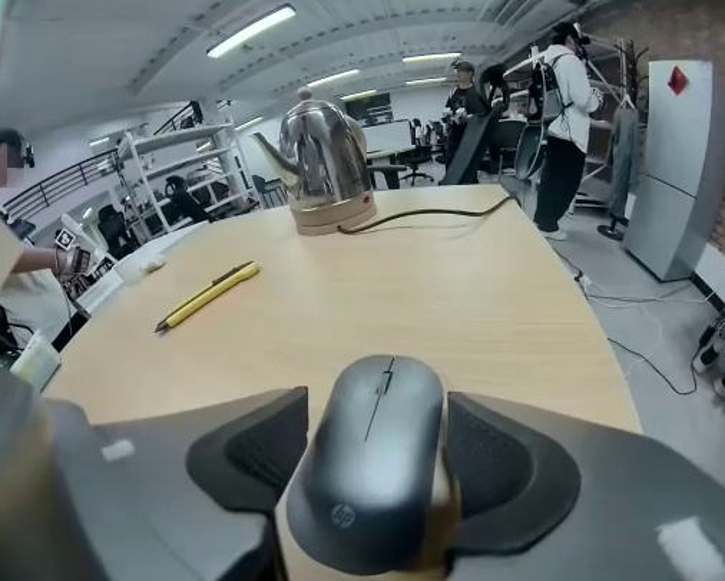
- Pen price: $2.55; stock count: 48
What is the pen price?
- The pen price is $2.55.
- Find the distance between the spot at pixel column 317, row 378 and the camera. I need it in inches.
- ~5.6 inches
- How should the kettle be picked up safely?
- By its handle, keeping it upright
- Camera-to-grey computer mouse at column 374, row 474 range in inches?
- ~2.8 inches
- Guess how far the spot at pixel column 578, row 235 is from the lens. I need it in inches.
- ~54.0 inches
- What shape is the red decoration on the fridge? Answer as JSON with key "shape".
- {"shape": "diamond"}
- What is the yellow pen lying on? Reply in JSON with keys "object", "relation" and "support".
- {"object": "yellow pen", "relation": "on", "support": "table"}
